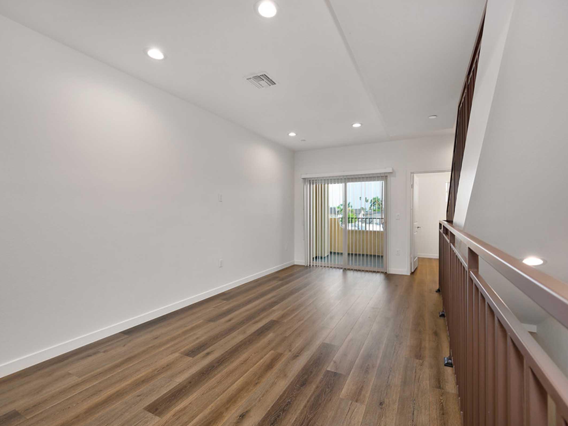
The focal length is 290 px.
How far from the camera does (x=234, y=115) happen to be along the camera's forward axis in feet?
13.2

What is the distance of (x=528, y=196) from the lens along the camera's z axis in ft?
5.54

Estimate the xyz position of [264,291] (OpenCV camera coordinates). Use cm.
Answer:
(-29, 113, 412)

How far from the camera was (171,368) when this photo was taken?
2.12 meters

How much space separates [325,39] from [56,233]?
2.69 m

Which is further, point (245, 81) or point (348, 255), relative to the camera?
point (348, 255)

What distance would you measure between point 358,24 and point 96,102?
2342 mm

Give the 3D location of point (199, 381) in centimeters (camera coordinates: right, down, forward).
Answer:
(-58, 116, 196)

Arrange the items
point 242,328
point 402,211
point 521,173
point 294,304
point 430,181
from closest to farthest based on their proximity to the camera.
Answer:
point 521,173
point 242,328
point 294,304
point 402,211
point 430,181

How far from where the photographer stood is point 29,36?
219 cm

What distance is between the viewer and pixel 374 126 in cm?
449

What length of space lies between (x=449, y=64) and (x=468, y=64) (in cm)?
16

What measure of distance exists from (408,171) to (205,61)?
4009mm

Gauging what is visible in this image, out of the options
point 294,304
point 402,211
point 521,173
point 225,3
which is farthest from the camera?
point 402,211

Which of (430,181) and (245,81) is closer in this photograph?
(245,81)

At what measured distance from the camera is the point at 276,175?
5.54 metres

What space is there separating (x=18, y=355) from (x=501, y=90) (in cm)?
345

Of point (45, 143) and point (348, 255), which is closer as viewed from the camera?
point (45, 143)

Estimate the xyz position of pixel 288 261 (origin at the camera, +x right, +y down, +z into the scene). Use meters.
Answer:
(0.10, 1.02, 5.99)

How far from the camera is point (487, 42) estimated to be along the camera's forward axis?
1492 mm

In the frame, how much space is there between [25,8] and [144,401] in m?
2.75

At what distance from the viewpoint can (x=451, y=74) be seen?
270 centimetres

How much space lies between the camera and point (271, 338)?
2.59m
